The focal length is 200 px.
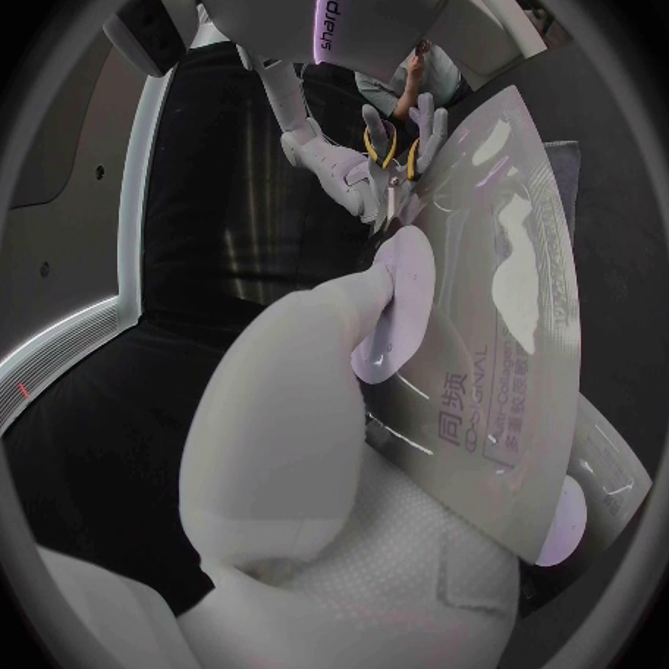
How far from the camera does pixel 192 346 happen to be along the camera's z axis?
1116mm

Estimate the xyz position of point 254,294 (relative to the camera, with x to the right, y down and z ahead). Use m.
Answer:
(-0.575, -0.235, 1.355)

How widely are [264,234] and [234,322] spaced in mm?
564

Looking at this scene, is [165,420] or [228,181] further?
[228,181]

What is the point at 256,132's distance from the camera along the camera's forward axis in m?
0.92

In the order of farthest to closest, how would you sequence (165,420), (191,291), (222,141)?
(191,291) → (222,141) → (165,420)

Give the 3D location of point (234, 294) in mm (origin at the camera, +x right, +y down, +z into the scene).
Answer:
(-735, -240, 1339)

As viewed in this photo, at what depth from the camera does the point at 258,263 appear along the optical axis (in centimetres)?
128.1

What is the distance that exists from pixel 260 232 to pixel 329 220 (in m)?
0.46

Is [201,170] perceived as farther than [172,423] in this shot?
Yes

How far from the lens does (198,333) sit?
124.7cm

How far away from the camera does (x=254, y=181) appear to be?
109.0 centimetres

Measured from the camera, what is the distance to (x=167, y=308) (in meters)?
1.27

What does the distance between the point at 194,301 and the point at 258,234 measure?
2.173 feet

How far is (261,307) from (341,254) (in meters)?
0.64

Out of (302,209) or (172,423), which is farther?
(302,209)

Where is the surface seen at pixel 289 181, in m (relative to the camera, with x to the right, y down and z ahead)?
(-0.283, -0.775, 1.101)

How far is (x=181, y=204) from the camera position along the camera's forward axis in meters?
1.06

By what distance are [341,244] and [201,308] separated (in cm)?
110.0

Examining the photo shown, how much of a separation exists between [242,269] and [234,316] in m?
0.29

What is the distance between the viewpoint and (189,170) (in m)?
0.99

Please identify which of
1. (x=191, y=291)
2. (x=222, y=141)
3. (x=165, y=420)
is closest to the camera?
(x=165, y=420)

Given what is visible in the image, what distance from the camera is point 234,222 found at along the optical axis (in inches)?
45.93
